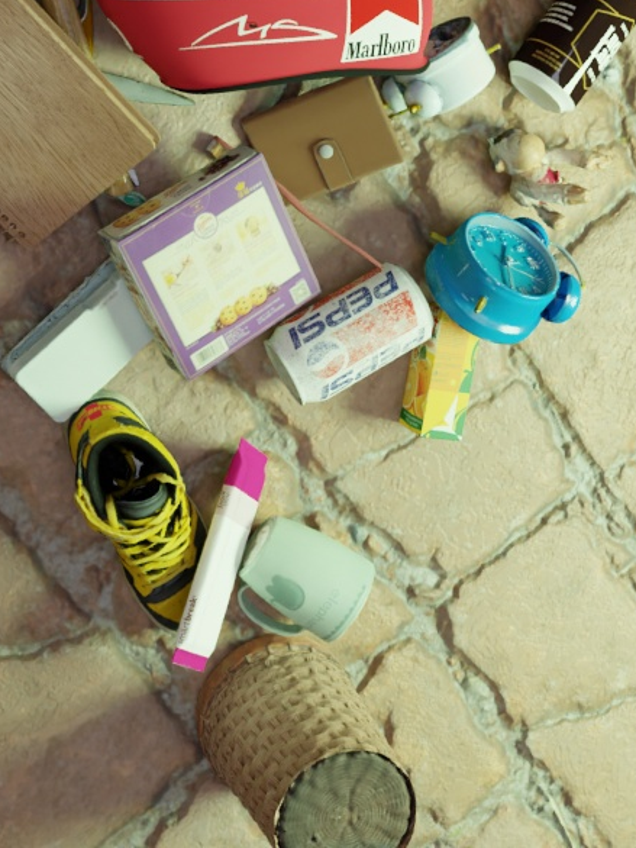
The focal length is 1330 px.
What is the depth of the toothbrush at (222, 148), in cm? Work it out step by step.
Edges: (205, 143), (383, 263)
True span across the line of sight ≈ 18.5 cm
Apparent span = sqrt((383 - 205)^2 + (263 - 143)^2) = 215 px
Distance from the camera = focal length * true span / apparent span = 1330 * 18.5 / 215 = 114.4 cm
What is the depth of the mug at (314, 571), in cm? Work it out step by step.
Edges: (242, 560), (363, 608)
True span across the line of sight ≈ 11.7 cm
Apparent span = sqrt((363 - 242)^2 + (608 - 560)^2) = 130 px
Distance from the camera = focal length * true span / apparent span = 1330 * 11.7 / 130 = 119.7 cm
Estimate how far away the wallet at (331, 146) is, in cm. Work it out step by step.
Edges: (248, 144), (377, 89)
True span across the line of sight ≈ 12.0 cm
Apparent span = sqrt((377 - 248)^2 + (144 - 89)^2) = 140 px
Distance from the camera = focal length * true span / apparent span = 1330 * 12.0 / 140 = 114.0 cm
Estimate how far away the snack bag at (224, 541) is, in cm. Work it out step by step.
Edges: (255, 446), (187, 669)
True span across the line of sight ≈ 20.2 cm
Apparent span = sqrt((255 - 187)^2 + (669 - 446)^2) = 233 px
Distance from the camera = focal length * true span / apparent span = 1330 * 20.2 / 233 = 115.3 cm
